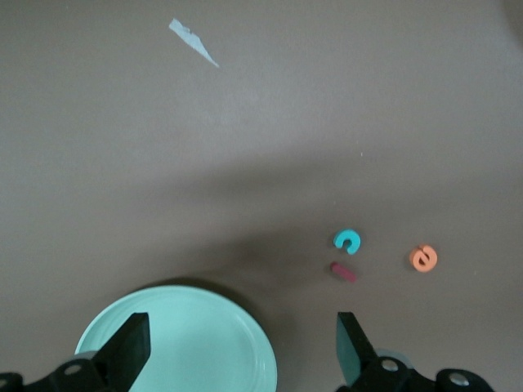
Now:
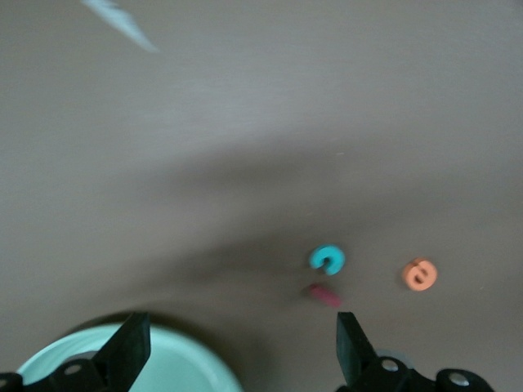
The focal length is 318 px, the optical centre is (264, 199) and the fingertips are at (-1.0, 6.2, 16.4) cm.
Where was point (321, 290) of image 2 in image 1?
[340, 267]
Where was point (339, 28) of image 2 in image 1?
[365, 53]
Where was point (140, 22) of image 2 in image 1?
[207, 43]
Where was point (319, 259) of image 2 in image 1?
[340, 240]
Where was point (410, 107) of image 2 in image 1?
[420, 119]
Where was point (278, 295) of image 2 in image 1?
[304, 270]
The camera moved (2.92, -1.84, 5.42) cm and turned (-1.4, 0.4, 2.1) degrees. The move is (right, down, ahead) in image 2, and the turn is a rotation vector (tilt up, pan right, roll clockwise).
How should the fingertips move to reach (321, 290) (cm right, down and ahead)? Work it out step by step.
Match in image 1: (340, 267)
Lens distortion: small
Without the rotation = (340, 267) rotated by (1.4, -0.4, -2.1) degrees = (340, 256)
Shift in y = 256 - 290 = -34 px
Pixels from centre = 256 - 199 = 57 px
Depth = (focal length * move down - pixels from centre * move ahead) / shift = (318 * (-1.84) - 57 * 5.42) / (-34) = (-585.12 - 308.94) / (-34) = -894.06 / (-34) = 26.3 cm
Right of the camera = (x - centre x) * depth / focal length = (321 - 264) * 26.3 / 318 = 4.7 cm
Down from the camera = (y - centre y) * depth / focal length = (290 - 199) * 26.3 / 318 = 7.5 cm
From the fingertips = (right, down, depth) - fingertips = (4.7, 7.5, 26.3) - (-1.0, 6.2, 16.4) = (5.7, 1.3, 9.9) cm
Between the fingers? no
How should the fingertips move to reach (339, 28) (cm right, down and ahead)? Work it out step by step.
Match in image 1: (365, 53)
Lens distortion: small
Without the rotation = (365, 53) rotated by (1.4, -0.4, -2.1) degrees = (358, 40)
Shift in x = 358 - 339 = 19 px
Pixels from centre = 358 - 264 = 94 px
Depth = (focal length * move right - pixels from centre * move ahead) / shift = (318 * 2.92 - 94 * 5.42) / 19 = (928.56 - 509.48) / 19 = 419.08 / 19 = 22.1 cm
Right of the camera = (x - centre x) * depth / focal length = (339 - 264) * 22.1 / 318 = 5.2 cm
Down from the camera = (y - centre y) * depth / focal length = (28 - 199) * 22.1 / 318 = -11.9 cm
From the fingertips = (right, down, depth) - fingertips = (5.2, -11.9, 22.1) - (-1.0, 6.2, 16.4) = (6.2, -18.1, 5.7) cm
Between the fingers? no
